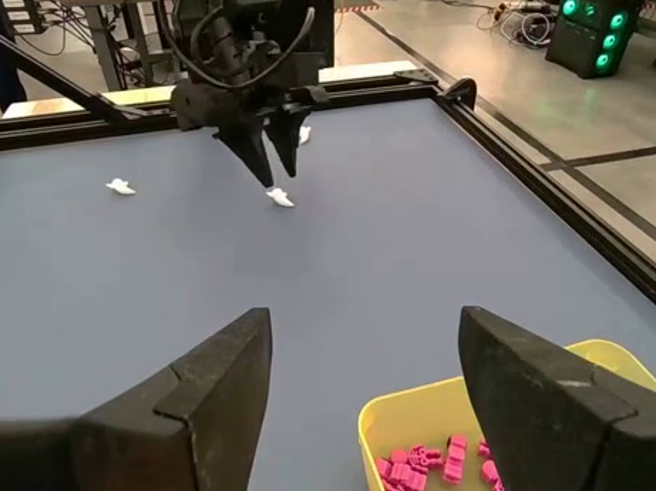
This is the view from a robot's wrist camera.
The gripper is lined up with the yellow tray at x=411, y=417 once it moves forty-five millimetres right and one hundred forty-three millimetres down.
